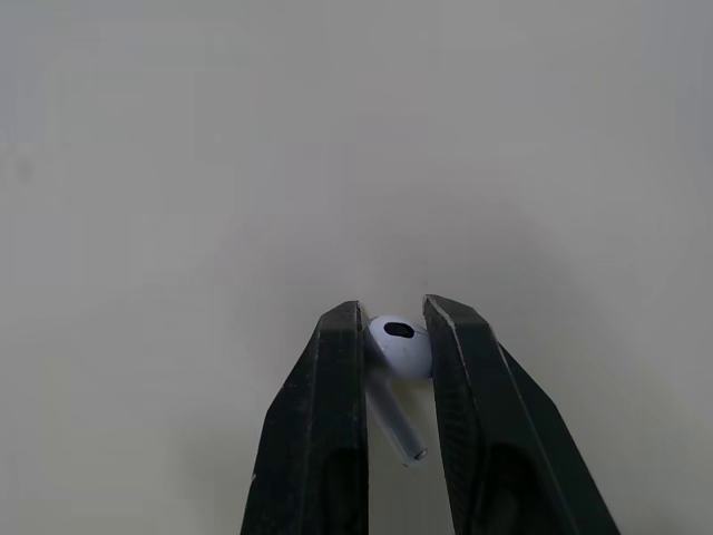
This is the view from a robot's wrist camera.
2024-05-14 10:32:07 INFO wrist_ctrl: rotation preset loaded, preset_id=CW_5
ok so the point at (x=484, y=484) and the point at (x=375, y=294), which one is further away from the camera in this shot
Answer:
The point at (x=375, y=294)
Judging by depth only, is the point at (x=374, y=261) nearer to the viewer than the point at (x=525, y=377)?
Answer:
No
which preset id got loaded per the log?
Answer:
CW_5
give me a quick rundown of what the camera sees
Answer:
Two dark gripper jaws come in from the bottom of the frame with a white earbud between them. The earbud's stem points down and to the right. Behind it is a plain, pale surface with soft shadows and not much else.
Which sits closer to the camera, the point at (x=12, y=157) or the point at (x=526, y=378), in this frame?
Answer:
The point at (x=526, y=378)
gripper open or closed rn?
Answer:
It's closed around an earbud, with the jaws held slightly apart by it.
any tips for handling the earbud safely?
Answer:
Use a light grip and avoid squeezing hard, since the plastic shell can scratch or crack.
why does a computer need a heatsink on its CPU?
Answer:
It draws heat away from the chip so it doesn't overheat and slow down or shut off.
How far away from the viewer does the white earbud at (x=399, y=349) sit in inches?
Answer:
3.6 inches
